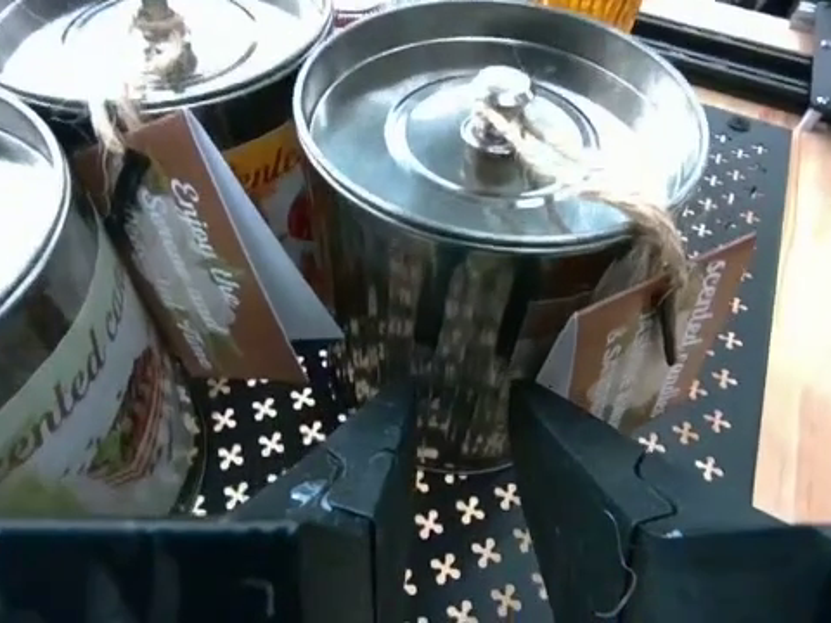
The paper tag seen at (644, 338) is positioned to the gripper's right.
